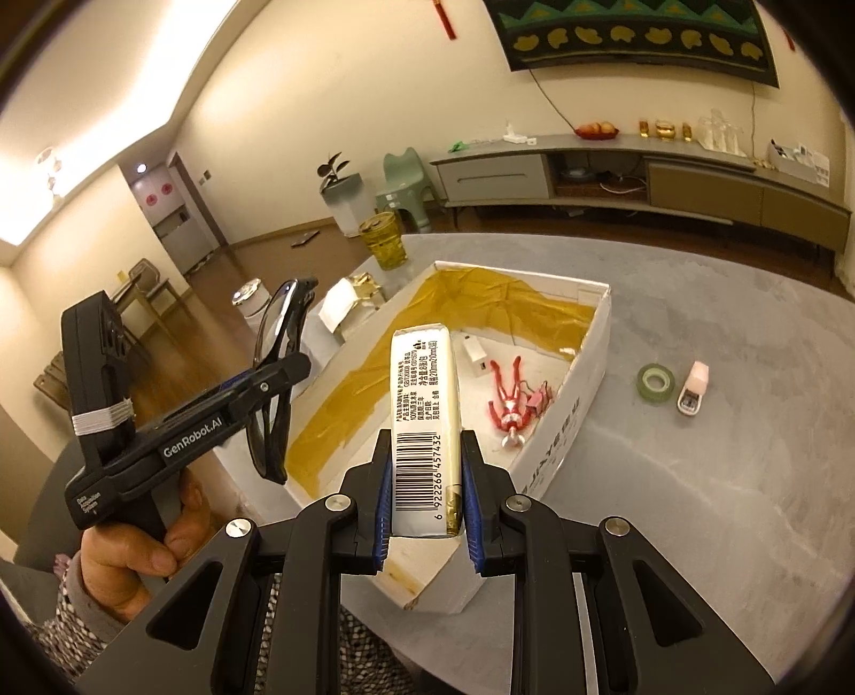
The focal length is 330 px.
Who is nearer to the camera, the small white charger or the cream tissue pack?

The cream tissue pack

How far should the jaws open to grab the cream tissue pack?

2.3 cm

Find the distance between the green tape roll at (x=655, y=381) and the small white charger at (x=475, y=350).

22.4 cm

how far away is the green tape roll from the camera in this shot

30.4 cm

